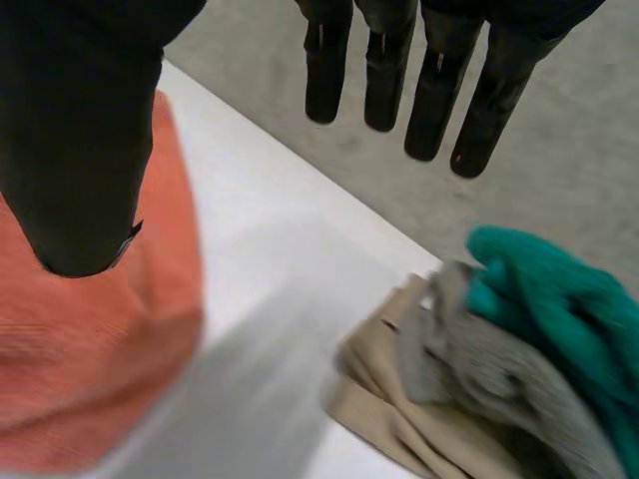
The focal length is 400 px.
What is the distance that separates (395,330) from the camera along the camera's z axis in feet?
1.010

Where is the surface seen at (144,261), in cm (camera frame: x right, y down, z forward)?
(-13.0, 1.9, 29.6)

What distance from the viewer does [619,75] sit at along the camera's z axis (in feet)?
1.713

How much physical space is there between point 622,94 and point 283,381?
58.3 centimetres

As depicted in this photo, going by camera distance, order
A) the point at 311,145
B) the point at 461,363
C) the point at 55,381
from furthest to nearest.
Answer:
1. the point at 311,145
2. the point at 461,363
3. the point at 55,381

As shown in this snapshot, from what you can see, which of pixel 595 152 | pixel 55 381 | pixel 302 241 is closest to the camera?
pixel 55 381

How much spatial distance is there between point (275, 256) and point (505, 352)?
237 millimetres

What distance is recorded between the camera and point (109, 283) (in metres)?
0.262

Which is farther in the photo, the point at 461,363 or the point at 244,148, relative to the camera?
the point at 244,148

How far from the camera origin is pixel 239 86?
731 millimetres

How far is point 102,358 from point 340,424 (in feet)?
0.523

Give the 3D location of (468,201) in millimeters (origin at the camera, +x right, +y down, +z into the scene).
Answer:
(247, -57, 636)

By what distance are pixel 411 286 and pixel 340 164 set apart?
1.164 ft

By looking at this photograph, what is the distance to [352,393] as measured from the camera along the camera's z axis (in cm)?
28.0

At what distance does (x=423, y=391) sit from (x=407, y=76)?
1.646 ft

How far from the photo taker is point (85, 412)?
0.193 m

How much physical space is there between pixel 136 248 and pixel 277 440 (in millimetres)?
175

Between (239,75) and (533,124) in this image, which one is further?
(239,75)

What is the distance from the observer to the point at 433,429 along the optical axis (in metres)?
0.264

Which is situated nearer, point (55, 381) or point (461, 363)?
point (55, 381)

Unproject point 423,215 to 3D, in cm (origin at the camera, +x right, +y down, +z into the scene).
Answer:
(18.3, -3.6, 66.9)

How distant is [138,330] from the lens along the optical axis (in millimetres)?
246

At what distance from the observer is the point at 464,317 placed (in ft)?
0.812
